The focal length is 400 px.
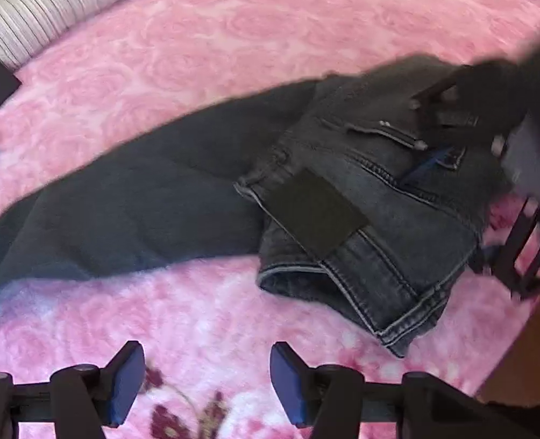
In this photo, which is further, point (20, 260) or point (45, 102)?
point (45, 102)

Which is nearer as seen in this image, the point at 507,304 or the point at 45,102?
the point at 507,304

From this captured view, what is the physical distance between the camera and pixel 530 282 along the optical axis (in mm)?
212

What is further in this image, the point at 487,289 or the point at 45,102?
the point at 45,102

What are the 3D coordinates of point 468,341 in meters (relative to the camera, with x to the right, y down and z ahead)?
(0.168, 0.094, 0.292)

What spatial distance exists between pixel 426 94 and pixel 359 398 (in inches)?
7.63

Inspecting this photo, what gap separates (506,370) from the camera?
0.278 m

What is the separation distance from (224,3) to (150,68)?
197 mm

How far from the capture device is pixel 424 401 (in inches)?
3.25

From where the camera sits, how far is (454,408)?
0.081 metres

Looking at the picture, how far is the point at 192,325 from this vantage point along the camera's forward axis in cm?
33.1

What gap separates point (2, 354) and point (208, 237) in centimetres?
24.1

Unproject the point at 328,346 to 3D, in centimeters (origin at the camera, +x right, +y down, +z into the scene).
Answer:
(4.8, 9.8, 30.2)

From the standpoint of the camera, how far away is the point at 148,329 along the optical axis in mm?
328

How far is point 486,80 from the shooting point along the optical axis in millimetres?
185

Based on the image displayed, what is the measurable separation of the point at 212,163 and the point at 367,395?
1.029 ft

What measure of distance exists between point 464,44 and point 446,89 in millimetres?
390

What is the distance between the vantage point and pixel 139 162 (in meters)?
0.384

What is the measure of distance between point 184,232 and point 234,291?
68 millimetres

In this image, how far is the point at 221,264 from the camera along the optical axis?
1.168ft

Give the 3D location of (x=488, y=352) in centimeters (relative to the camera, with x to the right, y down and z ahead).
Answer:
(18.7, 10.3, 28.6)
